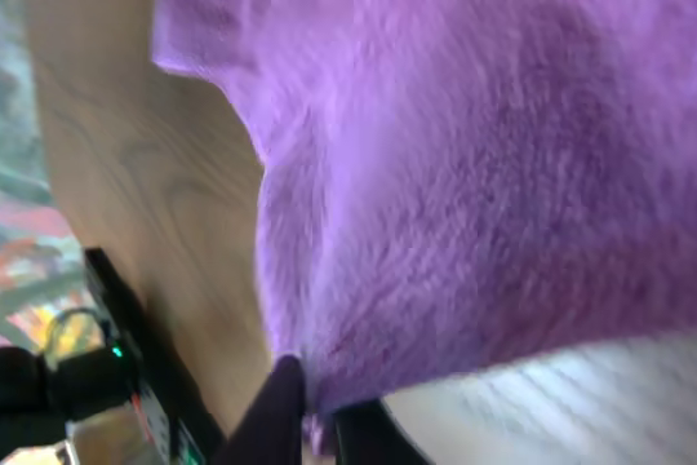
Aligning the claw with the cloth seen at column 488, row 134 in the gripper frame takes 50 millimetres to the right and 47 millimetres up.
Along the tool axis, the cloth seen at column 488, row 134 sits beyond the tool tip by 45 millimetres.
